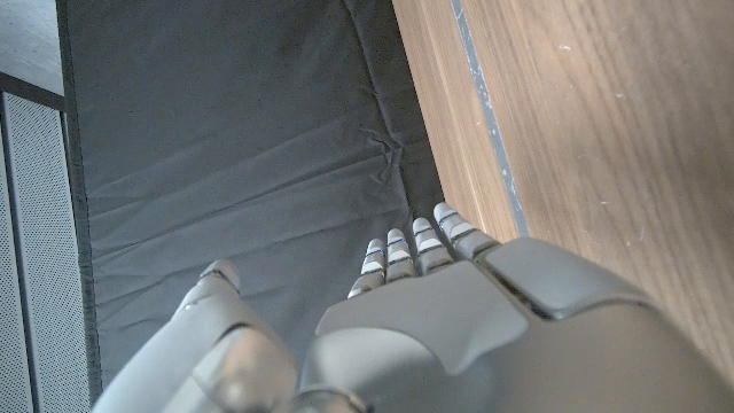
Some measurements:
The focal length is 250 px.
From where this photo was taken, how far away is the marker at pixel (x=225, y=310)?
I can't tell, because I don't see any marker.
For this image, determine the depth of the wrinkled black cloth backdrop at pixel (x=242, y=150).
Approx. 59 centimeters.
